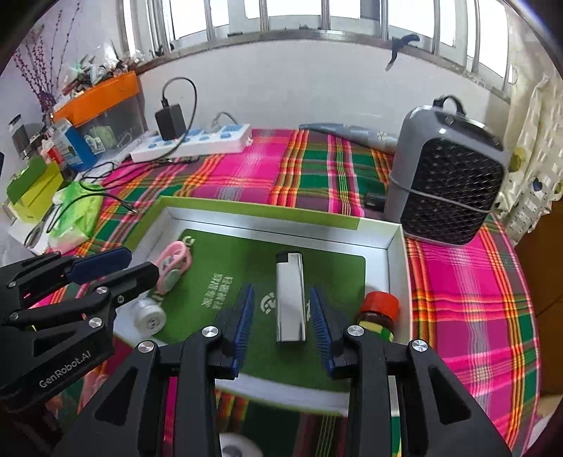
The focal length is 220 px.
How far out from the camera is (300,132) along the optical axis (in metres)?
0.377

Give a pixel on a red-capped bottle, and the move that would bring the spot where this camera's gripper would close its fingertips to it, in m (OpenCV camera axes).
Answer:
(380, 311), offset (0.063, 0.012, -0.006)

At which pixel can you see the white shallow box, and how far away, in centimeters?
(397, 267), 15.2 centimeters

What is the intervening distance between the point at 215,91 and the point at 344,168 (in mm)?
407

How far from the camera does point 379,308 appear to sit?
0.125 meters

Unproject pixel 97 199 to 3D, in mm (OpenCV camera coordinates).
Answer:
(-297, -59, 255)

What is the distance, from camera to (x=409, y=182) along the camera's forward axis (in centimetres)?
15.0

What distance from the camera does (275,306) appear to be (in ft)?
0.503

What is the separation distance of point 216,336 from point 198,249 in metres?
0.138

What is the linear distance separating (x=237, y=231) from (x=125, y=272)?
0.391 feet

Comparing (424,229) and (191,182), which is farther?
(191,182)

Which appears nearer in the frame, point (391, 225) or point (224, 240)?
point (391, 225)

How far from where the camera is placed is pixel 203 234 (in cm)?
21.1

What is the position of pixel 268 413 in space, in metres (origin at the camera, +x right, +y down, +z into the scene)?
(-0.008, 0.118, 0.108)

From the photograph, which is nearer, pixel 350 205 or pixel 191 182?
pixel 350 205

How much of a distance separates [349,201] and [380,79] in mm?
375

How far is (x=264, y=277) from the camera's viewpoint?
6.95 inches

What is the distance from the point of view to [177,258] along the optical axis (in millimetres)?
172

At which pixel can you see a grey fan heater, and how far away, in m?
[447,183], 0.133 m

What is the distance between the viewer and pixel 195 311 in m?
0.158
